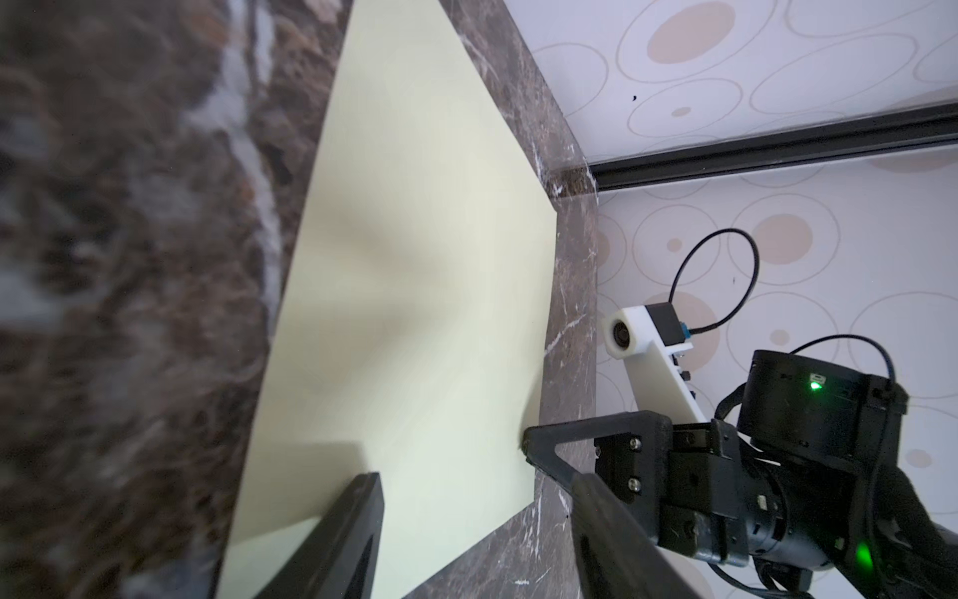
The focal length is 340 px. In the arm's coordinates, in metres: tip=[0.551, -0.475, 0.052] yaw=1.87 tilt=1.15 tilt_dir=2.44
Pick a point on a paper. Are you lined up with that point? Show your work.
Paper: pixel (404, 371)
Where the gripper would land if lowered vertically: (394, 467)
Error right in the picture: about 0.003 m
Error up in the picture: about 0.029 m
Picture right, in the arm's axes = (cos(yaw), sin(yaw)) = (cos(1.87), sin(1.87)) = (-0.295, 0.956)
Picture up, in the arm's axes = (-sin(yaw), cos(yaw)) = (-0.956, -0.295)
Move = error right * picture right + error up * picture up = 0.003 * (-0.295, 0.956) + 0.029 * (-0.956, -0.295) = (-0.029, -0.006) m
Target = tip + move = (0.551, -0.475) + (-0.029, -0.006) = (0.522, -0.481) m
Length of the move = sqrt((-0.029)^2 + (-0.006)^2) = 0.030 m
Lined up (within 0.02 m)? 0.030 >= 0.02, so no
